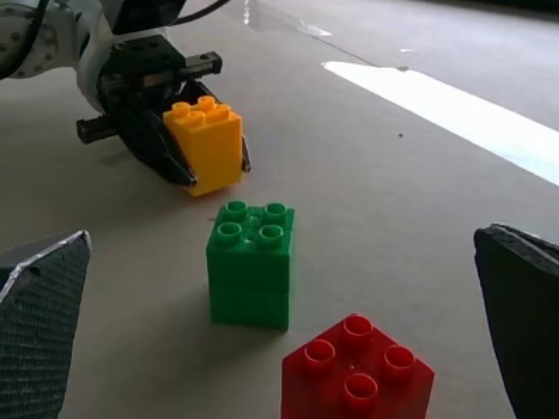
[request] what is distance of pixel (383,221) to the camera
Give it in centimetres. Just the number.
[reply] 28
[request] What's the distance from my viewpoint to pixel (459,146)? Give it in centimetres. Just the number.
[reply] 33
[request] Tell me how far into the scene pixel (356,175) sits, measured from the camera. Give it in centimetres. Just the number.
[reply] 31
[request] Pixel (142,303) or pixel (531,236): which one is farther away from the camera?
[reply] pixel (142,303)
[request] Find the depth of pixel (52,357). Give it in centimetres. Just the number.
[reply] 8
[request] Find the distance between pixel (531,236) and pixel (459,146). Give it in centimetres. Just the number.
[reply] 25
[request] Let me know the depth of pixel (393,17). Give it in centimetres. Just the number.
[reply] 58
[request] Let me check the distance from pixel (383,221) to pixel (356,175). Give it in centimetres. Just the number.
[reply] 4
